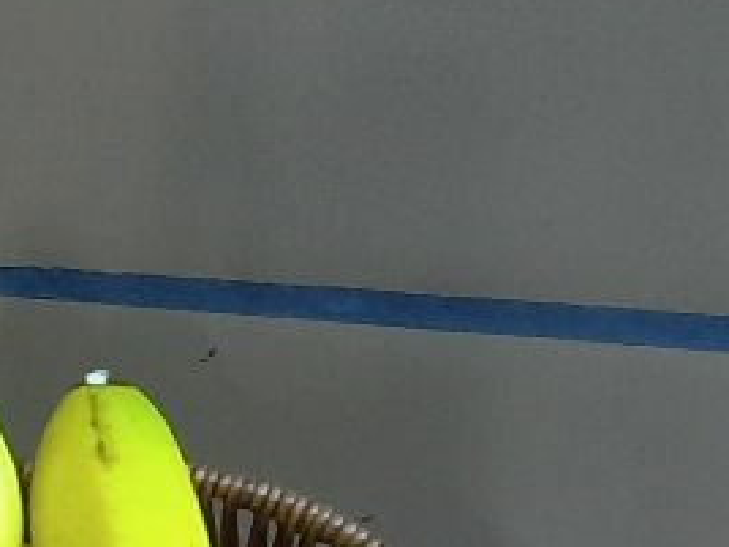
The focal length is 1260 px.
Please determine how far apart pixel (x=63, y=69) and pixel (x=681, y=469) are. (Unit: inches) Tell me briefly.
The direct distance between pixel (x=63, y=69) and pixel (x=681, y=469) works out to 8.5 in.
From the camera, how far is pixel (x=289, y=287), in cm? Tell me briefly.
The range from the camera to pixel (x=289, y=287) is 36.8 cm.
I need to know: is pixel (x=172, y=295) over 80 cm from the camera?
no
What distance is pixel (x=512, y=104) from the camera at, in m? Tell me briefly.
The depth of pixel (x=512, y=104) is 0.368 m.
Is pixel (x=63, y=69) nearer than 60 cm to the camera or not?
yes
